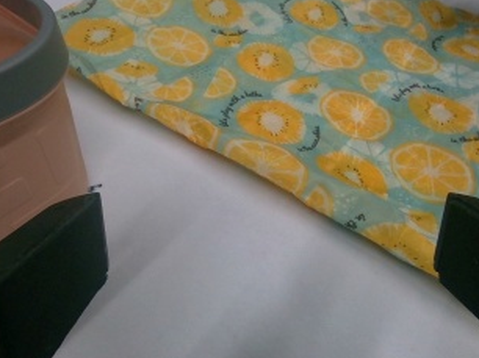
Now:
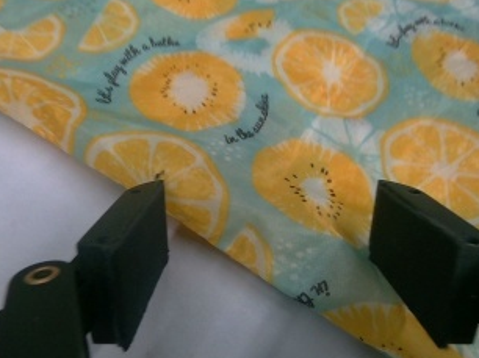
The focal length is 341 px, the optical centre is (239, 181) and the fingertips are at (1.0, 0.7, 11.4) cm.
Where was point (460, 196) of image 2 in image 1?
[441, 185]
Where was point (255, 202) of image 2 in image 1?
[321, 174]
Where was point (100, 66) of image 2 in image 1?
[218, 106]
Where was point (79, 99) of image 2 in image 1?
[211, 123]
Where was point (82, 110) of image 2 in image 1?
[218, 127]
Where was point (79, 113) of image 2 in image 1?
[217, 128]
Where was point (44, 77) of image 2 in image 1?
[189, 110]
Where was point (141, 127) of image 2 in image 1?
[251, 139]
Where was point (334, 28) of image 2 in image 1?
[357, 89]
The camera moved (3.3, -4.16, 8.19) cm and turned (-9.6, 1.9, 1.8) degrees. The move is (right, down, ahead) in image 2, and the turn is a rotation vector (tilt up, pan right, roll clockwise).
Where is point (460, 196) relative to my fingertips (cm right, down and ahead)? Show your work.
In image 1: (441, 185)
Lens distortion: small
Without the rotation = (441, 185) rotated by (9.6, -1.9, -1.8) degrees = (428, 122)
Disparity in y = 122 - 196 = -74 px
Pixels from centre = 122 - 181 = -59 px
Depth = (focal length * move down - pixels from centre * move ahead) / disparity = (341 * (-4.16) - (-59) * 8.19) / (-74) = (-1418.56 - (-483.21)) / (-74) = -935.35 / (-74) = 12.6 cm
Right of the camera = (x - centre x) * depth / focal length = (460 - 239) * 12.6 / 341 = 8.2 cm
Down from the camera = (y - centre y) * depth / focal length = (196 - 181) * 12.6 / 341 = 0.6 cm
Offset = (right, down, depth) - fingertips = (8.2, 0.6, 12.6) - (1.0, 0.7, 11.4) = (7.2, -0.1, 1.2) cm
Between the fingers? no
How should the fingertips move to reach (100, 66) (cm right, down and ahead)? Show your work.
In image 1: (218, 106)
Lens distortion: small
Without the rotation = (218, 106) rotated by (9.6, -1.9, -1.8) degrees = (202, 44)
Disparity in x = 202 - 100 = 102 px
Pixels from centre = 202 - 239 = -37 px
Depth = (focal length * move right - pixels from centre * move ahead) / disparity = (341 * 3.3 - (-37) * 8.19) / 102 = (1125.3 - (-303.03)) / 102 = 1428.33 / 102 = 14.0 cm
Right of the camera = (x - centre x) * depth / focal length = (100 - 239) * 14.0 / 341 = -5.7 cm
Down from the camera = (y - centre y) * depth / focal length = (66 - 181) * 14.0 / 341 = -4.7 cm
Offset = (right, down, depth) - fingertips = (-5.7, -4.7, 14.0) - (1.0, 0.7, 11.4) = (-6.7, -5.4, 2.6) cm
Between the fingers? no
